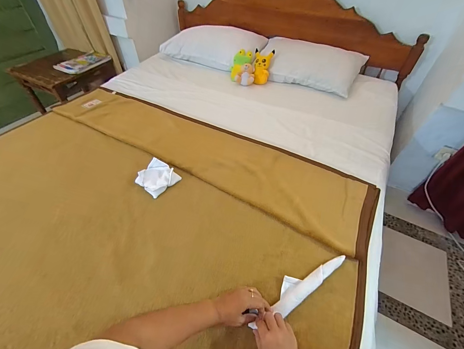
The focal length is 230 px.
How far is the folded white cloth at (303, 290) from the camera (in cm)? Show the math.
Edges: (278, 313), (341, 255)
Real span ~ 22.2 cm
Span in the image = sqrt((341 - 278)**2 + (313 - 255)**2) = 86 px
Depth = focal length * real span / span in the image = 230 * 22.2 / 86 = 59.4 cm
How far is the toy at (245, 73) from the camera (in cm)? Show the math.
Edges: (245, 63), (245, 86)
Real span ~ 13.4 cm
Span in the image = 86 - 63 = 23 px
Depth = focal length * real span / span in the image = 230 * 13.4 / 23 = 134.0 cm
